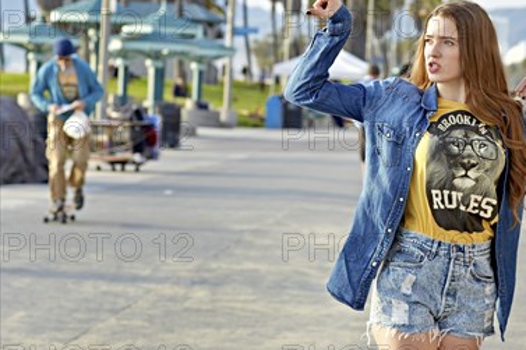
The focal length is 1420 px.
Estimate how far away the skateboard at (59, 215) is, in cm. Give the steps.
Edge pixels: (42, 220), (75, 213)
Physical size ≈ 32.8 cm
Size in the image = √((75 − 42)² + (220 − 213)²) = 34 px
Distance from the camera = focal length × physical size ÷ size in the image = 1420 × 32.8 ÷ 34 = 1369.9 cm
